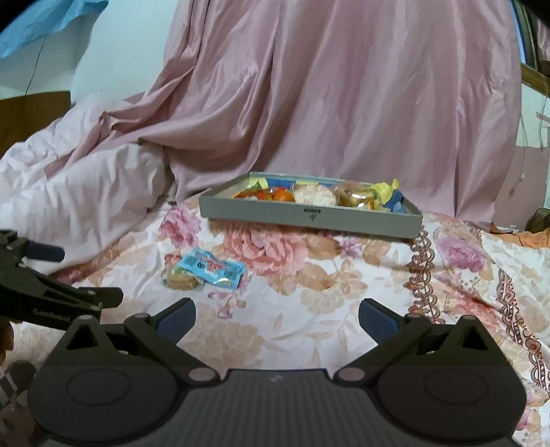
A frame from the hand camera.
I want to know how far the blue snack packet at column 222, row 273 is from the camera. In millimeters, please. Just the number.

353

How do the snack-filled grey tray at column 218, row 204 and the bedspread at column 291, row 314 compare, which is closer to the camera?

bedspread

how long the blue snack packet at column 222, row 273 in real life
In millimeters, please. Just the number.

90

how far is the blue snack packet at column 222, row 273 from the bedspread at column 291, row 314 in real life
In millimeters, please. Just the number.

116

